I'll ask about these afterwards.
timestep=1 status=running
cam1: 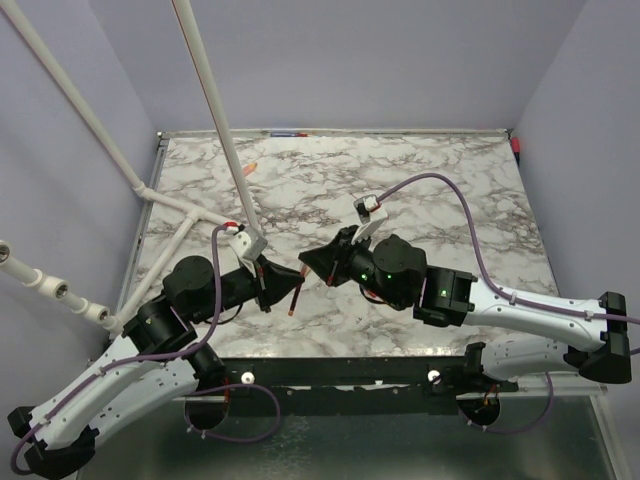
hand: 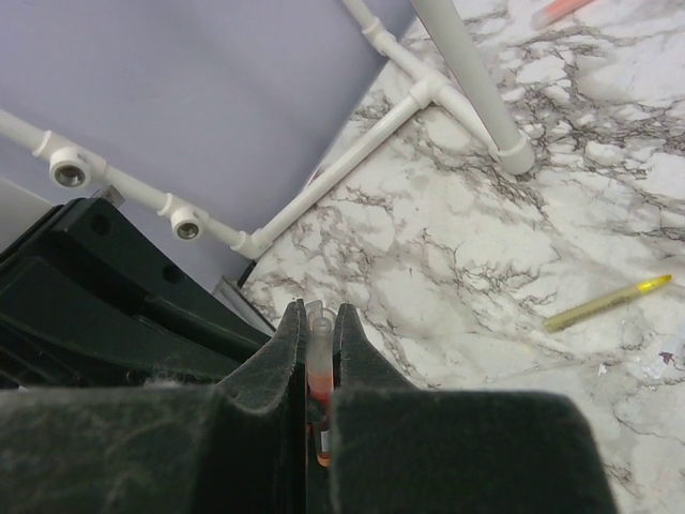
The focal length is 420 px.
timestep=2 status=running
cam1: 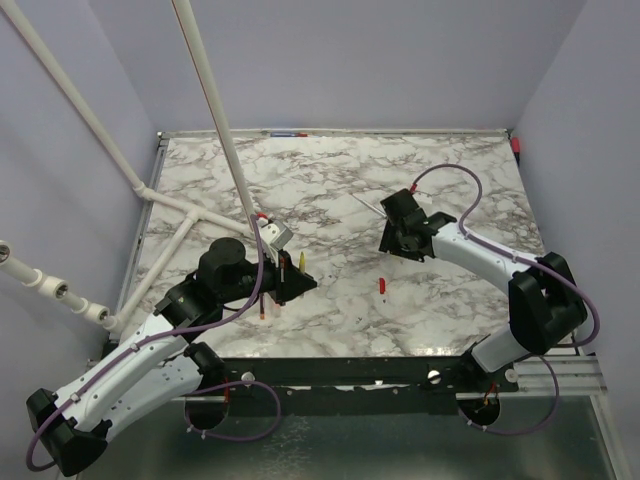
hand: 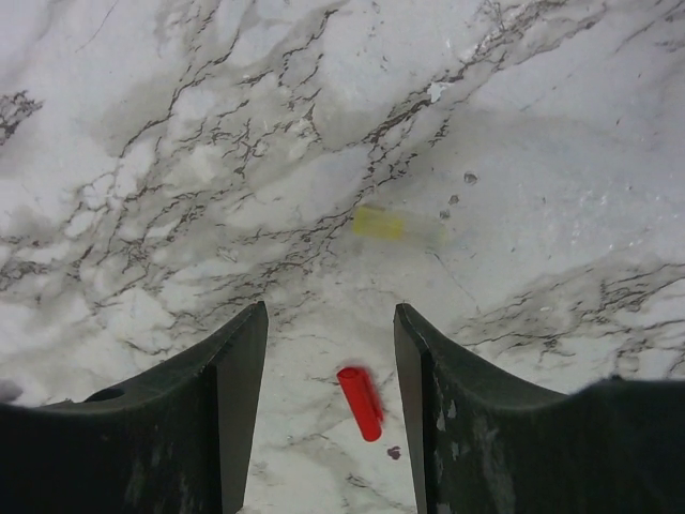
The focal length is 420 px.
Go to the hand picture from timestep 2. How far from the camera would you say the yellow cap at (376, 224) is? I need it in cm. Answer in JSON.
{"value_cm": 19.0}
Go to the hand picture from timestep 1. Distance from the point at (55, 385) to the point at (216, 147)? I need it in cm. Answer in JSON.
{"value_cm": 51.7}
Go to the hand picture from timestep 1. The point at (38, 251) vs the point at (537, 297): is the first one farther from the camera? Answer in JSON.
{"value": false}
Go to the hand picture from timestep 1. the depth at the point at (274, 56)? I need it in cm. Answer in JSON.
{"value_cm": 61.3}
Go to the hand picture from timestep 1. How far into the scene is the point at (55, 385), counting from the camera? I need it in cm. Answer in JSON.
{"value_cm": 15.4}
